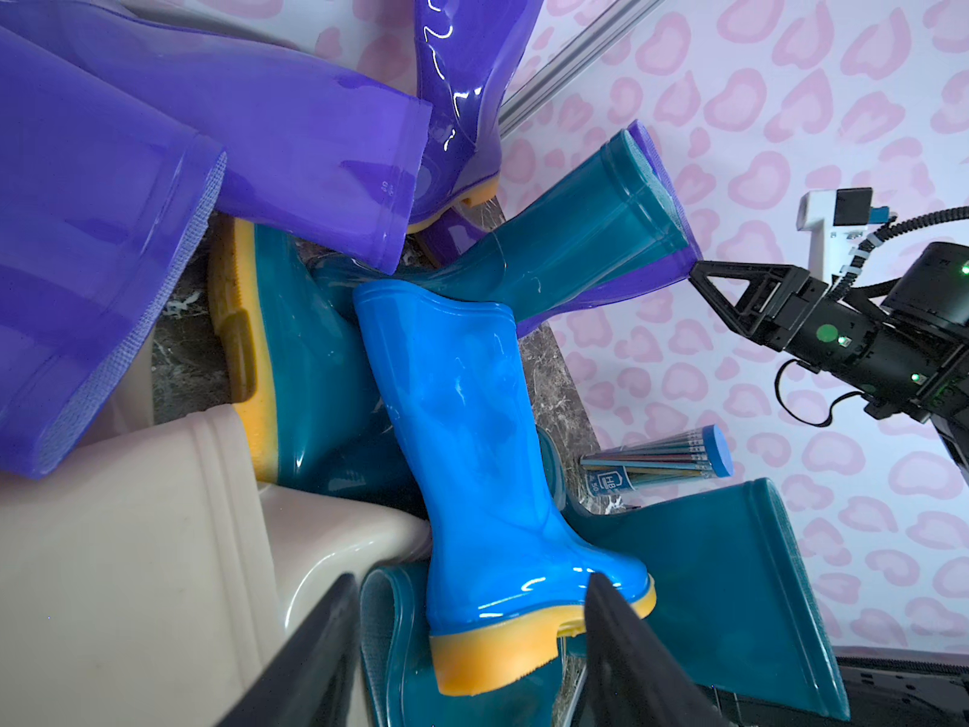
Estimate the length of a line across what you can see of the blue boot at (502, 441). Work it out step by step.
True span ≈ 26.5 cm
Edges: (472, 303), (551, 659)
Span in the image = sqrt((551 - 472)^2 + (659 - 303)^2) = 365 px
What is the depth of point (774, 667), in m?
0.319
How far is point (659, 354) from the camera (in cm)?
72.4
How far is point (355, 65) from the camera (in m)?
0.469
